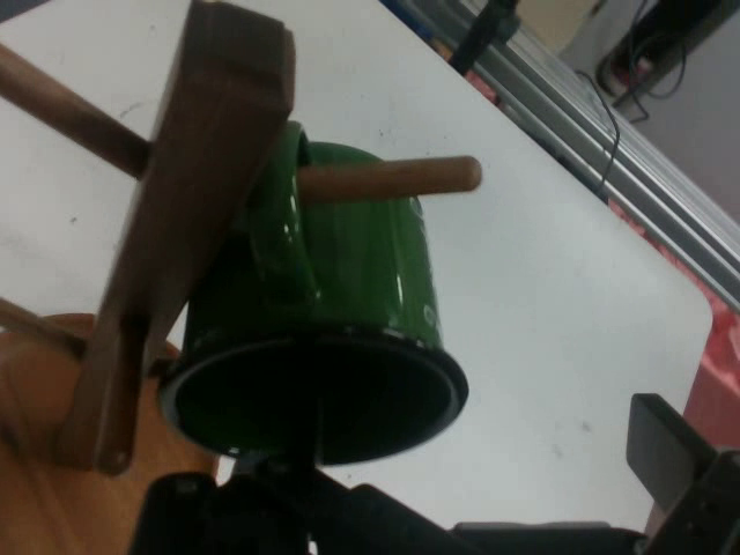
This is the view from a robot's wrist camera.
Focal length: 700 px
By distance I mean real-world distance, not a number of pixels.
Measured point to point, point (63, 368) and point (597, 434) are 396 mm apart.
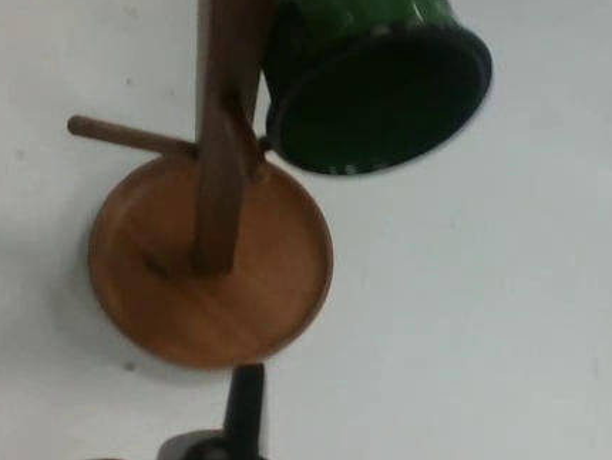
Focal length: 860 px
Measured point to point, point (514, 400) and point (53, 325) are 284 mm apart.
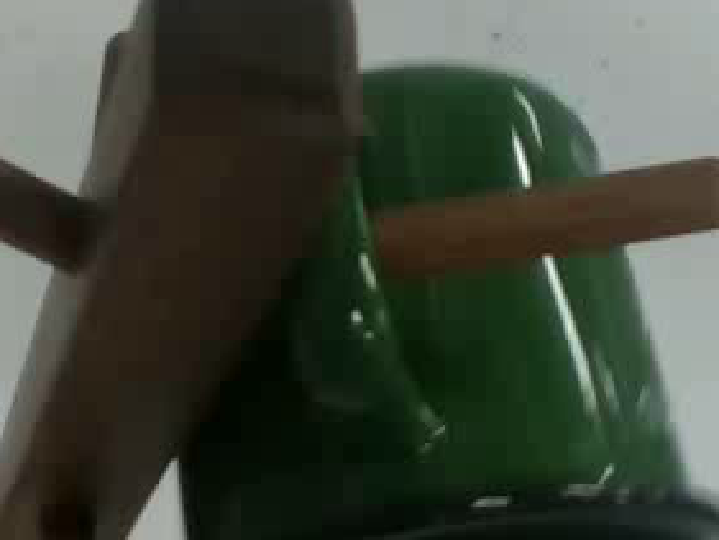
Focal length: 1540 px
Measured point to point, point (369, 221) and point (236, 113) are 44 mm apart.
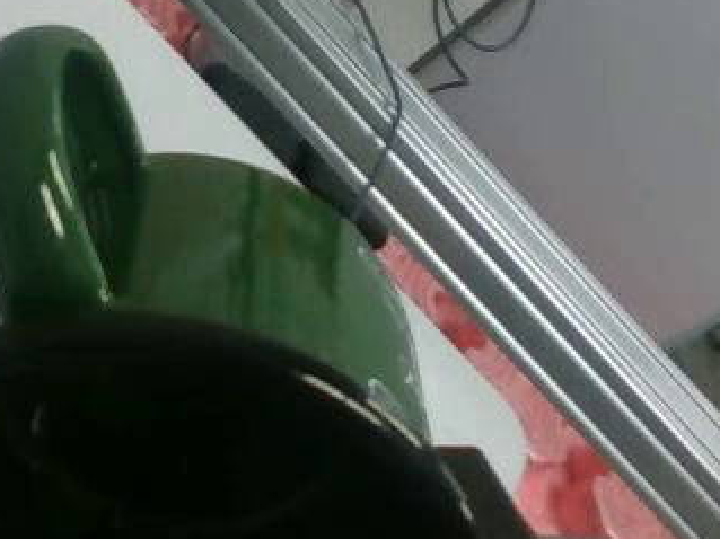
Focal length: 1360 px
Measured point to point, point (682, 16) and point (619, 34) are 46 mm apart.
